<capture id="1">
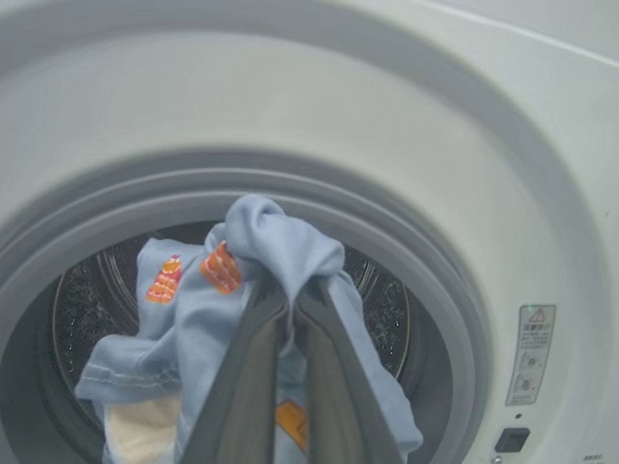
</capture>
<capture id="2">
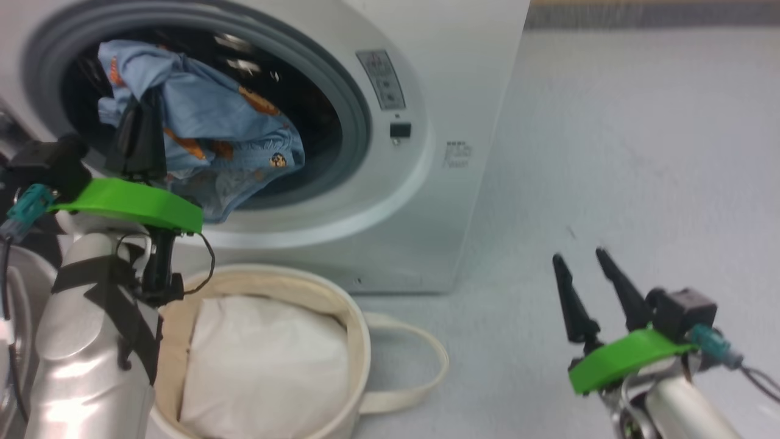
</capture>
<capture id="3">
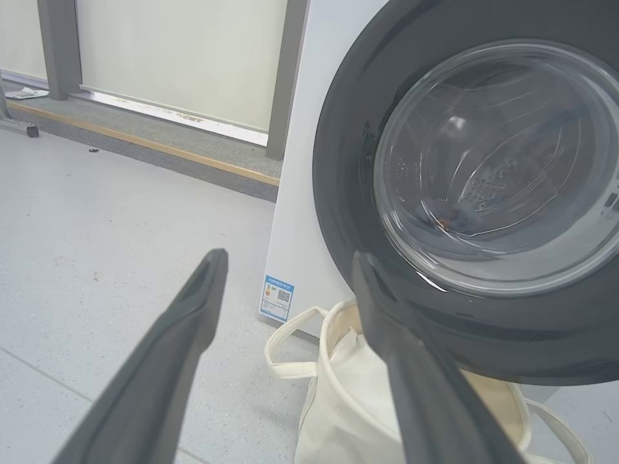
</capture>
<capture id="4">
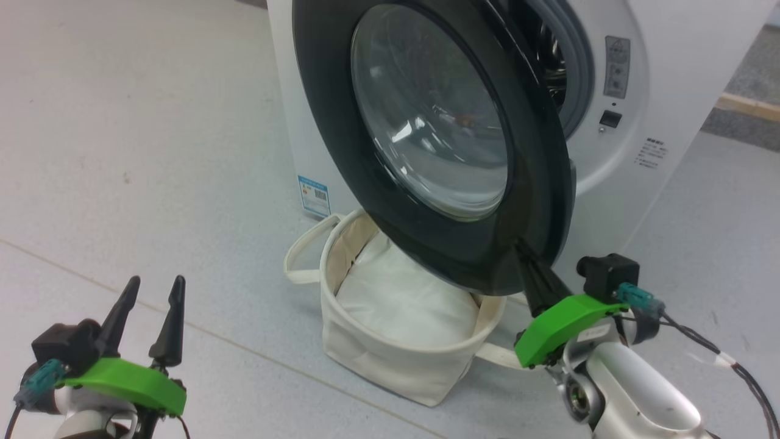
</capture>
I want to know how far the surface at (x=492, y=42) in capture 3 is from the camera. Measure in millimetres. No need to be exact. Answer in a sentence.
Relative to the camera, the surface at (x=492, y=42) in capture 3 sits at a depth of 414 millimetres.
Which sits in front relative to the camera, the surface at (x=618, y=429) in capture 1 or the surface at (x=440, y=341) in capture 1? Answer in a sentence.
Weighing the surface at (x=618, y=429) in capture 1 against the surface at (x=440, y=341) in capture 1 for camera distance, the nearer is the surface at (x=440, y=341) in capture 1.
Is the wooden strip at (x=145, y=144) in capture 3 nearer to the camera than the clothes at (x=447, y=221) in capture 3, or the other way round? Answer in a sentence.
When the clothes at (x=447, y=221) in capture 3 and the wooden strip at (x=145, y=144) in capture 3 are compared by distance to the camera, the closer is the clothes.
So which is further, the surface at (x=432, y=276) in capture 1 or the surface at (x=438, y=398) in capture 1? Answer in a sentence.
Of the surface at (x=432, y=276) in capture 1 and the surface at (x=438, y=398) in capture 1, the camera is farther from the surface at (x=438, y=398) in capture 1.
